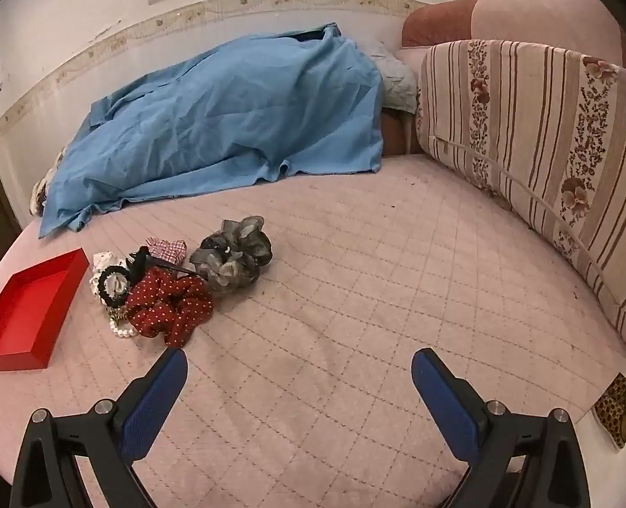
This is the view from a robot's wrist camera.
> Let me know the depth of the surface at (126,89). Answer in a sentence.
Its depth is about 0.636 m.
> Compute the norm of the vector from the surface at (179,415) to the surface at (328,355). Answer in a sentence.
My estimate is 0.140 m.
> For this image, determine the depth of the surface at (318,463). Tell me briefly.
Depth: 0.146 m.
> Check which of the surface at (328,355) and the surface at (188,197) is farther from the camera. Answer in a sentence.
That's the surface at (188,197).
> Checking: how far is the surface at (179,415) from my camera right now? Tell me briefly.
0.173 m, roughly.
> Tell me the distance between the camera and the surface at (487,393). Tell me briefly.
Maybe 0.173 m.
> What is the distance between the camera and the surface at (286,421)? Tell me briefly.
0.174 m, roughly.
